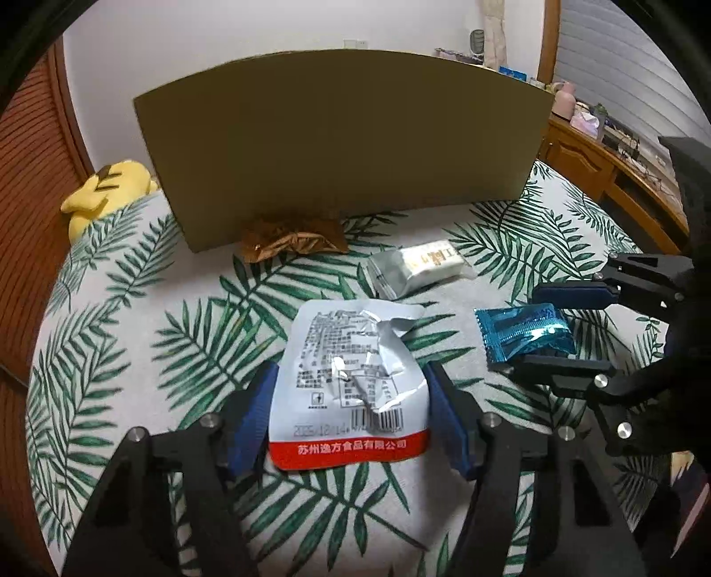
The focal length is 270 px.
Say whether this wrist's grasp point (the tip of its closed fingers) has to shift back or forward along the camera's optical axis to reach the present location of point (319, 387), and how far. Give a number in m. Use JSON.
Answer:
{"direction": "back", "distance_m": 0.024}

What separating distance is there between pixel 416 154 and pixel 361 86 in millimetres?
65

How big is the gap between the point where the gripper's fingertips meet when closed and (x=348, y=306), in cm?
3.1

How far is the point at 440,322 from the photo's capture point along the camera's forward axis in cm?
14.6

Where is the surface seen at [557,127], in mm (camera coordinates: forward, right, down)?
(883, 1026, -844)

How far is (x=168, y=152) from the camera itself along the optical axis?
114 mm

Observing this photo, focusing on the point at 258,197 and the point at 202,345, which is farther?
the point at 258,197

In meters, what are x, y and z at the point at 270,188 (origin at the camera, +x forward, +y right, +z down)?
(0.160, -0.053, -0.068)

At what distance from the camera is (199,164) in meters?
0.13

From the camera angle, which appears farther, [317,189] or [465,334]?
[317,189]

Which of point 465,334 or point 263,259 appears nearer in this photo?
point 465,334

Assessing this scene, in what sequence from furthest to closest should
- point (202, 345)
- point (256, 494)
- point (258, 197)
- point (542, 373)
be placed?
point (258, 197)
point (202, 345)
point (542, 373)
point (256, 494)

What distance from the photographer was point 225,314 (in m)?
0.15

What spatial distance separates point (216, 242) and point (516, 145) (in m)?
0.26

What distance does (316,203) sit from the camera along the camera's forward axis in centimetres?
18.1

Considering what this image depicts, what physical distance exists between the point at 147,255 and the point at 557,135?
1603 millimetres

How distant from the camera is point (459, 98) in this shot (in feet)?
0.45

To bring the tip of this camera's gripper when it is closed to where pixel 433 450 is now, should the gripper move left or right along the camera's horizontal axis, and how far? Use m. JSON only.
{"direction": "right", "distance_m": 0.036}

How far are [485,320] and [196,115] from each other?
20.0cm

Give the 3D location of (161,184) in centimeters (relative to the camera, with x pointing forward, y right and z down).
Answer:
(12.8, -11.8, -6.8)

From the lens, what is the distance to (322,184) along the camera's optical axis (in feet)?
0.56

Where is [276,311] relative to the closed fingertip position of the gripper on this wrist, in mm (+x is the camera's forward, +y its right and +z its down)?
(18, -43, -25)

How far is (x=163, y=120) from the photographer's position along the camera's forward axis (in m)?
0.10

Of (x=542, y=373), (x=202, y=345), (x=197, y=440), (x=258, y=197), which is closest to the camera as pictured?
(x=197, y=440)

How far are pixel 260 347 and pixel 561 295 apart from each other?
18.1 centimetres

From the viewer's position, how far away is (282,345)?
13.5cm

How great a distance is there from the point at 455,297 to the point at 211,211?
16.5cm
